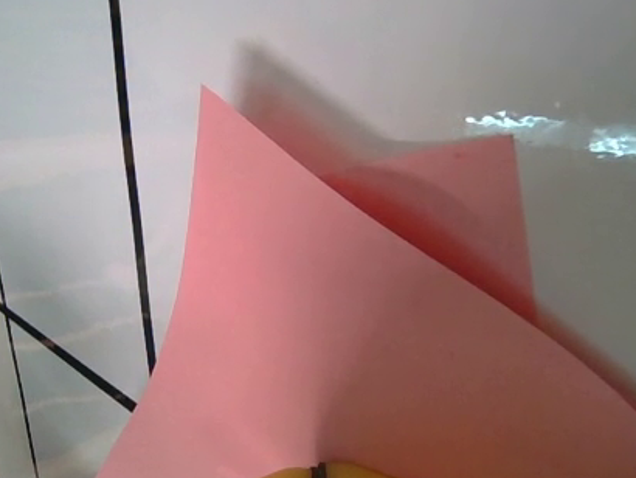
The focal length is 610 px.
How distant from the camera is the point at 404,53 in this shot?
0.227ft

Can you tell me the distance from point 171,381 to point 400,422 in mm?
52

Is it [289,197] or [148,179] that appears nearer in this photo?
[289,197]

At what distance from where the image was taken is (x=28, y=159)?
15.8 cm

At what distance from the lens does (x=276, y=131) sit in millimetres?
87

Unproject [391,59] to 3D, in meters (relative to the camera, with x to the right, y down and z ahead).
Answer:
(0.008, -0.020, 0.071)

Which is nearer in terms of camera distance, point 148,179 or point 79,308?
point 148,179

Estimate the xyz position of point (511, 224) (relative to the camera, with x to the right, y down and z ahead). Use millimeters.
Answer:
(20, -1, 64)

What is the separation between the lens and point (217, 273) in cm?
9.7

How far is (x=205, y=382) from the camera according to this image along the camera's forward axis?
0.105 meters

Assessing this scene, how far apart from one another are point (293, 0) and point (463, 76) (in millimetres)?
27

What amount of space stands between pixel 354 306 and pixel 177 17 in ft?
0.180

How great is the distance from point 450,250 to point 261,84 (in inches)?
1.46

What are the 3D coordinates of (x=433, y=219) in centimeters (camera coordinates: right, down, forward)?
(1.3, -0.2, 7.1)

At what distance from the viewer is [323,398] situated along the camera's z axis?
0.086 metres

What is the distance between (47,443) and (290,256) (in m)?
0.162

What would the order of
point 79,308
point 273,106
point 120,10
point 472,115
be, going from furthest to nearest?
point 79,308 > point 120,10 > point 273,106 > point 472,115

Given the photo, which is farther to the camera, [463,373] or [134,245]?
[134,245]

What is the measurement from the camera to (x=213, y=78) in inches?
3.74

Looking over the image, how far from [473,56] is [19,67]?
0.416ft

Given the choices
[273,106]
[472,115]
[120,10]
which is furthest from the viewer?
[120,10]

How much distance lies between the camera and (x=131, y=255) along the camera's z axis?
12.7cm

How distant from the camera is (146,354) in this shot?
0.435ft
